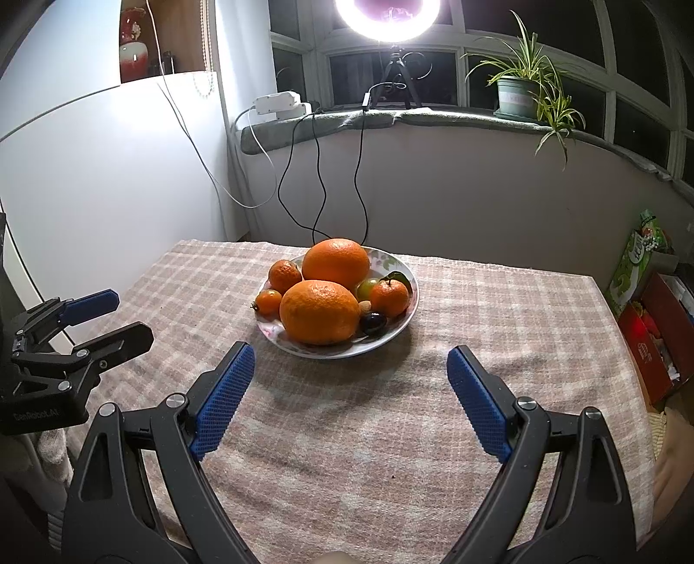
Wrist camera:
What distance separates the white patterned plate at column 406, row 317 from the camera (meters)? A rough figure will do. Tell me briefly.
Roughly 0.25 meters from the viewpoint.
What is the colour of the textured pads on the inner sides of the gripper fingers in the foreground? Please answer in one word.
Blue
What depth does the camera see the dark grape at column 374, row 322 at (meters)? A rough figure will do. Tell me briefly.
0.24 meters or so.
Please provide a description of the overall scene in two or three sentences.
A plate of assorted fruit rests on a cloth-covered table in a room with a curved row of windows, through which it appears dark outside. A lit ring light and a potted plant stand on the window ledge, and several cables hang down the wall. Robotic gripper parts are visible in the foreground and at the left edge.
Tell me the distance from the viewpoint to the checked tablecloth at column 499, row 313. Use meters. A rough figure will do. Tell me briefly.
Roughly 0.28 meters.
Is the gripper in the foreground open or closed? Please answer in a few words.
It is wide open.
